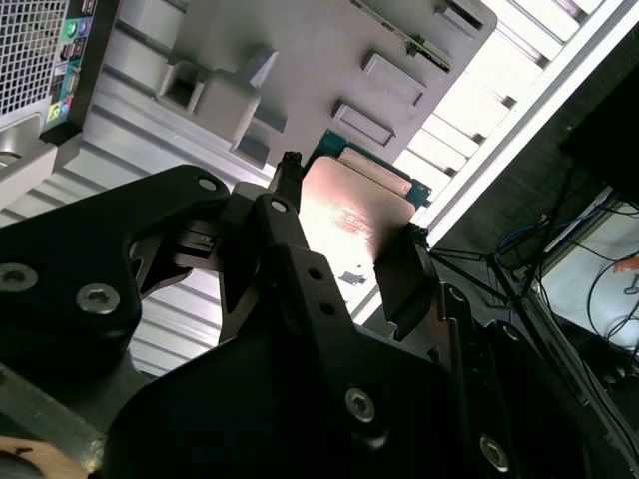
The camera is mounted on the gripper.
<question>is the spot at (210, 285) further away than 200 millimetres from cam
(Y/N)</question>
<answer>Y</answer>
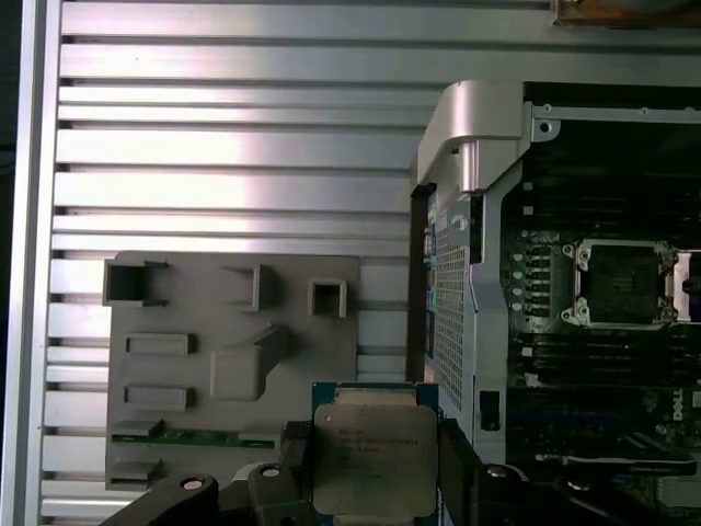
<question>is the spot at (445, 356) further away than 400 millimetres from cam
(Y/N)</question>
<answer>N</answer>
